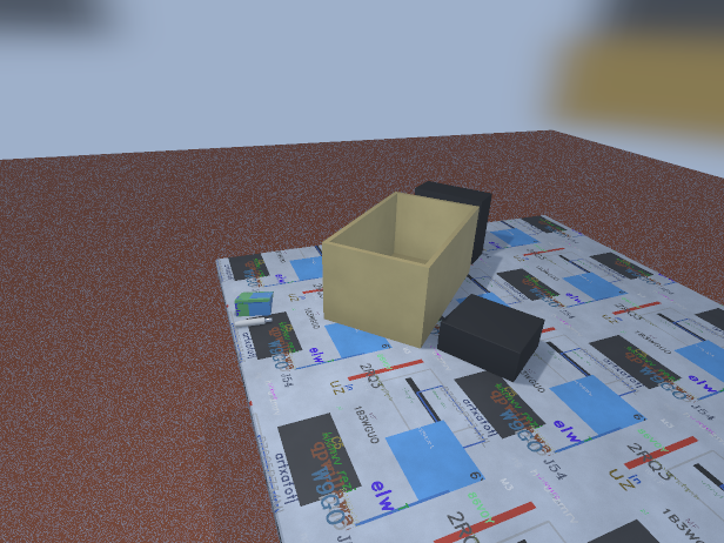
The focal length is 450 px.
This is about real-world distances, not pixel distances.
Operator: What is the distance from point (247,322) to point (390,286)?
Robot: 8.5in
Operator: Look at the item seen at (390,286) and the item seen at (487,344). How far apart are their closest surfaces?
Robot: 0.8in
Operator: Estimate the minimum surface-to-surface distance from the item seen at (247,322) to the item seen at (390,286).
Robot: 2.9in
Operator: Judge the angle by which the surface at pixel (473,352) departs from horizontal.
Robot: 90°
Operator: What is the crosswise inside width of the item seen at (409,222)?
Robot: 5.5in
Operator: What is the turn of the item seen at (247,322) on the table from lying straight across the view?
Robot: 15°
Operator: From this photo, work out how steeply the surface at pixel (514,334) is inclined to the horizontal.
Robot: 0°
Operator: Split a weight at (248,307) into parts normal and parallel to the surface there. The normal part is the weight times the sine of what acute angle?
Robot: 0°
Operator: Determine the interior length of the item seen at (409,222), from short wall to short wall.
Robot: 9.5in
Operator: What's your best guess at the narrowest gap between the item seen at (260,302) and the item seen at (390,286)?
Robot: 3.1in
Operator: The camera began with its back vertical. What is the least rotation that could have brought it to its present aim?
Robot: 28°
